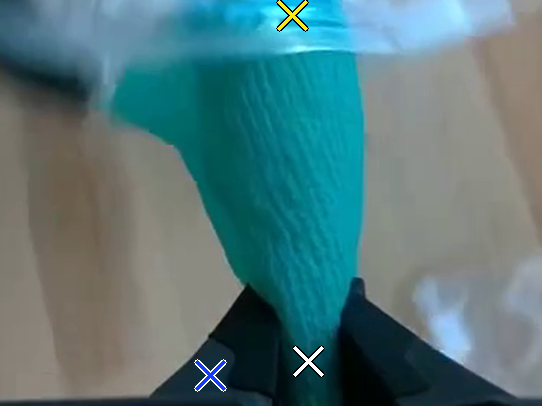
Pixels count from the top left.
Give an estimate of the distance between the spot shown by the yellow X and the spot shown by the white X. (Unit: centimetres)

6.3

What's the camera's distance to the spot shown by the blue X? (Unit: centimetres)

6.3

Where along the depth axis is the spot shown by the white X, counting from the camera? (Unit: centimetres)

8.0

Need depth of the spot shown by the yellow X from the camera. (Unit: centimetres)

9.3

